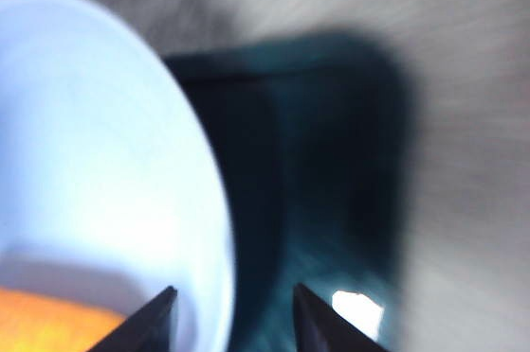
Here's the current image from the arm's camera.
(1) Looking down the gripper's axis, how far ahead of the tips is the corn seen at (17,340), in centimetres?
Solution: 4.2 centimetres
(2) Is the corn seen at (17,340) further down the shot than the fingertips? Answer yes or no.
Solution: yes
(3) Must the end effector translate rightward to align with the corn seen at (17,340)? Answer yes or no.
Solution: no
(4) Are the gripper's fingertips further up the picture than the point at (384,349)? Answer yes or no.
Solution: yes
